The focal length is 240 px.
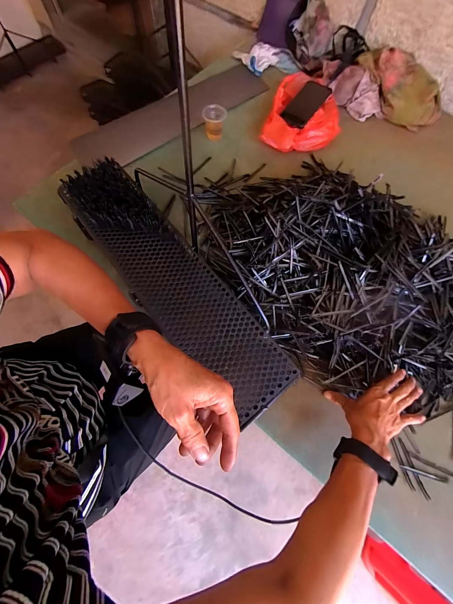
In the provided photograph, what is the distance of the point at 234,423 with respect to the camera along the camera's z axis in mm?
234

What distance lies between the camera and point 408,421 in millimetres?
406

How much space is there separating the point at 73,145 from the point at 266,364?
0.83m

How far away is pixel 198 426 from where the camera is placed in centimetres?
22.5

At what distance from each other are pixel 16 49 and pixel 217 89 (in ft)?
4.84

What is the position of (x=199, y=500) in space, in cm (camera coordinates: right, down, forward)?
(-10.0, 71.3, 85.7)

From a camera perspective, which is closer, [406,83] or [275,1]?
[406,83]

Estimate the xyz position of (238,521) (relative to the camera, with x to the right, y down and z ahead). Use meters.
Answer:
(0.039, 0.778, 0.847)

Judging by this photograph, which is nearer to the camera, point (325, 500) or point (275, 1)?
point (325, 500)

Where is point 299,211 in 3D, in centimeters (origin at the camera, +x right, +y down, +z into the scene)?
(14.0, -17.2, 48.0)

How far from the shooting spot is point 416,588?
25.13 inches

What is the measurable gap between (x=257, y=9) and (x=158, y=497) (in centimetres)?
174.8

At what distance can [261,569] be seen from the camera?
252 mm

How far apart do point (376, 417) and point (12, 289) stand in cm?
51.5

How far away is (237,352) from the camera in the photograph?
16.48 inches

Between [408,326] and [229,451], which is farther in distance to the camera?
[408,326]

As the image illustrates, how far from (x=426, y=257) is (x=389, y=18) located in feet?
2.54

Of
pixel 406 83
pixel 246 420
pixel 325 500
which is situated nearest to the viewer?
pixel 325 500

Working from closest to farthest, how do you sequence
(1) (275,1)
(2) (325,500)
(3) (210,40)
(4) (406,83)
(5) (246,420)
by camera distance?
(2) (325,500)
(5) (246,420)
(4) (406,83)
(1) (275,1)
(3) (210,40)

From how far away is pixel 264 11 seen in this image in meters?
0.85

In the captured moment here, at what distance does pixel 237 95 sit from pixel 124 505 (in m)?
1.41

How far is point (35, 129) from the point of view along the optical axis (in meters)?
1.48

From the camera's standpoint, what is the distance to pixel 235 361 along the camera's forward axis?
412 mm
